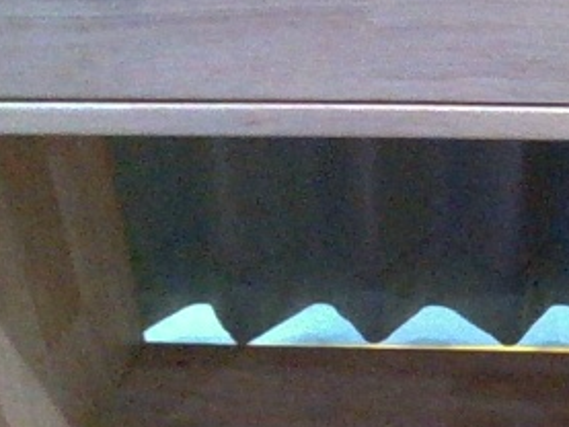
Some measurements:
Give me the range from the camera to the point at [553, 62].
40.1 centimetres.
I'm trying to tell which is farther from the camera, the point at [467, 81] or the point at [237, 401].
The point at [237, 401].
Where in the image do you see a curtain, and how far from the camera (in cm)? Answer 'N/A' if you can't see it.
[420, 226], 80.1 centimetres
